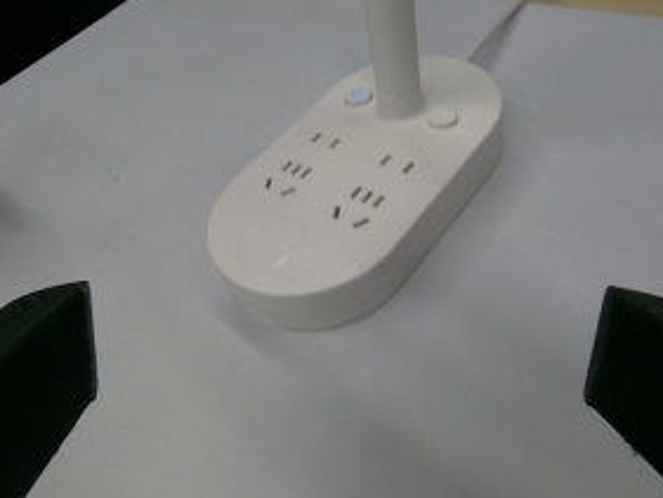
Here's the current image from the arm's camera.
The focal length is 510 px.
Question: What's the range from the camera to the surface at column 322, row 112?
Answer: 0.284 meters

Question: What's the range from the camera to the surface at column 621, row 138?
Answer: 0.269 meters

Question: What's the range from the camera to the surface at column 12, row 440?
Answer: 0.065 meters

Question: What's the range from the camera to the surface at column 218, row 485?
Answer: 0.197 meters

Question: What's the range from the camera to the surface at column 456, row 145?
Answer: 0.245 meters

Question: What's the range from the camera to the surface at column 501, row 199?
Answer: 0.259 meters

